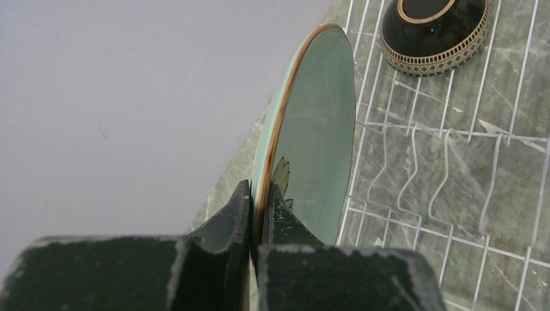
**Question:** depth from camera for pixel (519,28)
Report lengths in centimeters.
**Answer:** 30.3cm

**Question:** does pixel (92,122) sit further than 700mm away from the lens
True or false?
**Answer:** False

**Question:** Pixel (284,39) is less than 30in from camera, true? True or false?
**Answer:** True

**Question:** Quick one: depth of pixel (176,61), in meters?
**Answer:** 0.342m

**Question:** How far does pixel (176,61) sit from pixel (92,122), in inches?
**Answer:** 4.8in

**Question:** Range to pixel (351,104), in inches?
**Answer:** 9.3in

